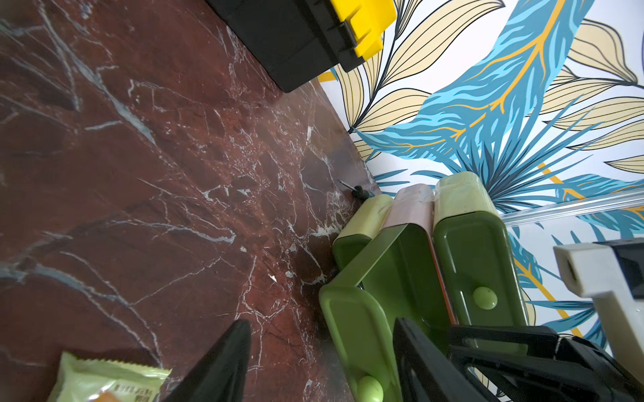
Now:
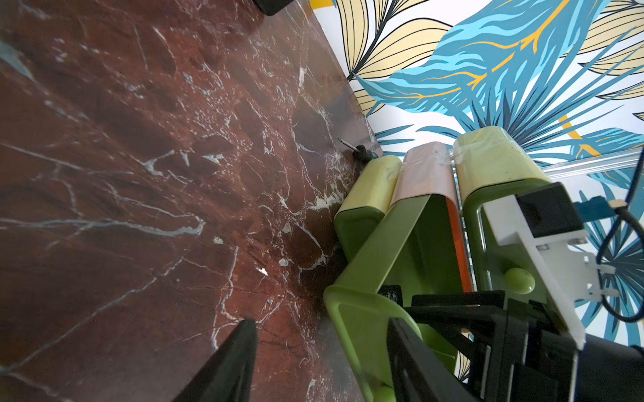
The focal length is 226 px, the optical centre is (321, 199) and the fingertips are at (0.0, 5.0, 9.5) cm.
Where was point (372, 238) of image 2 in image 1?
[359, 254]
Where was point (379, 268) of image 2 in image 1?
[361, 271]
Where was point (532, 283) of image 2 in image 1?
[495, 299]
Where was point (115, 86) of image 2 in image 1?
[192, 146]
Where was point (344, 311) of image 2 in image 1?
[333, 306]
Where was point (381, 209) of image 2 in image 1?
[370, 236]
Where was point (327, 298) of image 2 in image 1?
[321, 297]
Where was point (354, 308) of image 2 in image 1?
[341, 301]
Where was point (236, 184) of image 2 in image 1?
[257, 210]
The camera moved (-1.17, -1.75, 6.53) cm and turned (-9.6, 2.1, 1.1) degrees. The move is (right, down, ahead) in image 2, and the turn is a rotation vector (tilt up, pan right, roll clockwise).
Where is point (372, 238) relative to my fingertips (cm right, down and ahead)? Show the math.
Same point in image 1: (359, 254)
Lens distortion: small
Corrected for the turn = (359, 254) rotated by (9.6, -2.1, -1.1) degrees = (350, 214)
Disparity in y = 214 - 238 = -24 px
Pixels from centre = 214 - 199 = 15 px
Depth = (focal length * move down - pixels from centre * move ahead) / disparity = (226 * (-1.75) - 15 * 6.53) / (-24) = (-395.5 - 97.95) / (-24) = -493.45 / (-24) = 20.6 cm
Right of the camera ≈ 4.7 cm
Down from the camera ≈ 3.3 cm
From the fingertips = (right, down, depth) - fingertips = (4.7, 3.3, 20.6) - (0.0, 5.0, 9.5) = (4.7, -1.7, 11.1) cm
Between the fingers? no
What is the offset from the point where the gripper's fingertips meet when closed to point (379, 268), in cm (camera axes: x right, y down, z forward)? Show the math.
Same point in image 1: (361, 271)
Lens distortion: small
Corrected for the turn = (361, 271) rotated by (9.6, -2.1, -1.1) degrees = (352, 230)
Disparity in y = 230 - 268 = -38 px
Pixels from centre = 230 - 199 = 31 px
Depth = (focal length * move down - pixels from centre * move ahead) / disparity = (226 * (-1.75) - 31 * 6.53) / (-38) = (-395.5 - 202.43) / (-38) = -597.93 / (-38) = 15.7 cm
Right of the camera ≈ 4.0 cm
Down from the camera ≈ 4.5 cm
From the fingertips = (right, down, depth) - fingertips = (4.0, 4.5, 15.7) - (0.0, 5.0, 9.5) = (4.0, -0.5, 6.2) cm
Between the fingers? no
